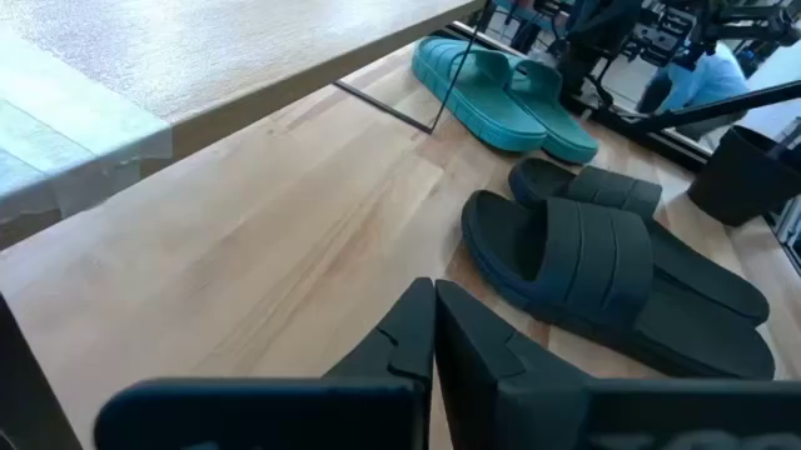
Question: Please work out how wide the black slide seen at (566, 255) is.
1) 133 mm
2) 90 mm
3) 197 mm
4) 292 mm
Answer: 2) 90 mm

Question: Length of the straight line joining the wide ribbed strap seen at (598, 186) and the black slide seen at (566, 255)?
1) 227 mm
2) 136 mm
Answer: 2) 136 mm

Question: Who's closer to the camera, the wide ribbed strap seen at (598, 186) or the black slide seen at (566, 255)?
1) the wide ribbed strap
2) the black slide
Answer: 2) the black slide

